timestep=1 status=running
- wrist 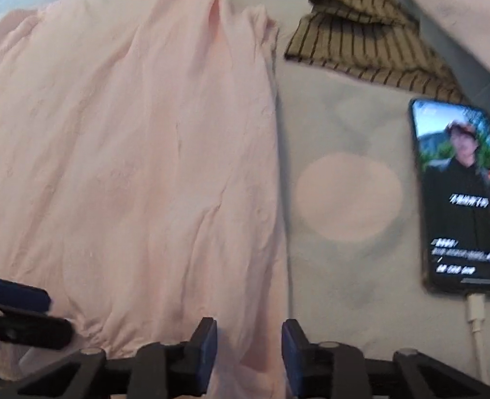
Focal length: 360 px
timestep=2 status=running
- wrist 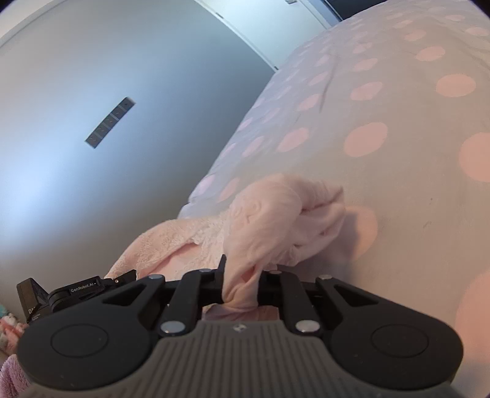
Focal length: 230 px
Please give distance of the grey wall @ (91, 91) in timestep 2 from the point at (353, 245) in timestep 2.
167.2 cm

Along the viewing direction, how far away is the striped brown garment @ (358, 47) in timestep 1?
31.5 cm

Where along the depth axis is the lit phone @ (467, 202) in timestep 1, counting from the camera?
20.4 cm

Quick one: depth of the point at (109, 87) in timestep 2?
121.7 cm

